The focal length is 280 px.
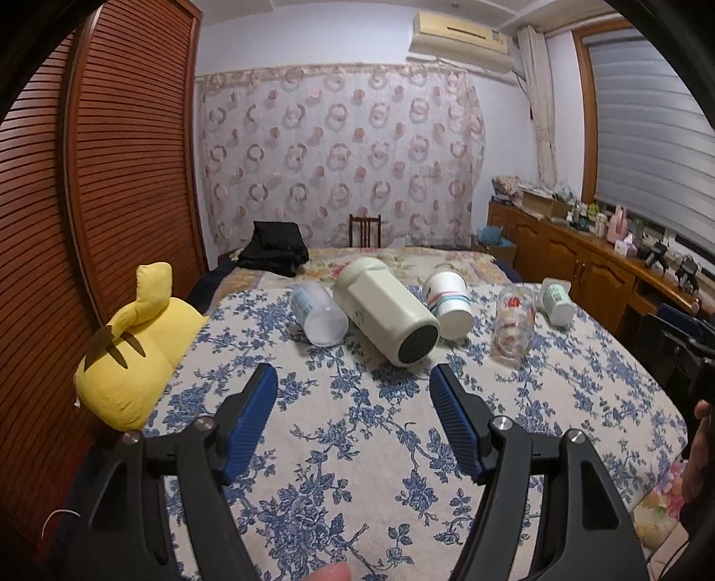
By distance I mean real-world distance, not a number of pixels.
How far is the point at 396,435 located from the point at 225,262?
1.288 m

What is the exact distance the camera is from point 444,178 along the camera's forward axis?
76.88 inches

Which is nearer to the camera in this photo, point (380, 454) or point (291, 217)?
point (380, 454)

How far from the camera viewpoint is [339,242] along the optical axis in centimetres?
216.9

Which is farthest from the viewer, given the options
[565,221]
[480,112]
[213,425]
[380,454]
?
[480,112]

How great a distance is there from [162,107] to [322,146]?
1.317m

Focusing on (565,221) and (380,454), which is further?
(565,221)

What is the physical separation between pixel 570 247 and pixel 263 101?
2303 millimetres

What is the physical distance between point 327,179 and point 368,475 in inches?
80.54

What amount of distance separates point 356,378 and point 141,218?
2.958 ft

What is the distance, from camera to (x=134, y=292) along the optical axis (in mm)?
668

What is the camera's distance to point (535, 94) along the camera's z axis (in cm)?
136.8

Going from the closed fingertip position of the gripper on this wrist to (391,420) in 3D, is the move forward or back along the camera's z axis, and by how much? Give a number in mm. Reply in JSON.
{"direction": "forward", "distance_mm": 105}

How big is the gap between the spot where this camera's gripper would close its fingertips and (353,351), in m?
0.202

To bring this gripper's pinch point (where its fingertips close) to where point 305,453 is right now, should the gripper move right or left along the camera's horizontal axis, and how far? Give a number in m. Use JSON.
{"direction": "left", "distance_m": 0.042}

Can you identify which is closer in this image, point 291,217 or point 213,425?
point 213,425

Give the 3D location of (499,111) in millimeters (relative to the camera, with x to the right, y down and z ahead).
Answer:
(1219, -1575, 1687)

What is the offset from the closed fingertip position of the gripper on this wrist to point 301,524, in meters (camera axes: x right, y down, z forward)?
(-0.038, 0.128, 0.012)

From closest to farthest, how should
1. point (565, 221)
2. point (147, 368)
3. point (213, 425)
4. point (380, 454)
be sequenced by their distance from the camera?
point (213, 425)
point (380, 454)
point (147, 368)
point (565, 221)

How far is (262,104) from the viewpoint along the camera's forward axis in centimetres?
160.6

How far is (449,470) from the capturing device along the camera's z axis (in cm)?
18.3

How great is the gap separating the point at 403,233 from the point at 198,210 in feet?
5.111

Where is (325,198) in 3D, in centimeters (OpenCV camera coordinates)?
(-23.2, -75.2, 200.0)

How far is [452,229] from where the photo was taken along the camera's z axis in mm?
2137

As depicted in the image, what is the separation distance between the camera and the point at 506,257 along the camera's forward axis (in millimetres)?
1776

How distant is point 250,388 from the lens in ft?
0.306

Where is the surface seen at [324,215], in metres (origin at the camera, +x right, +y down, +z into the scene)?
(-0.242, -0.631, 2.058)
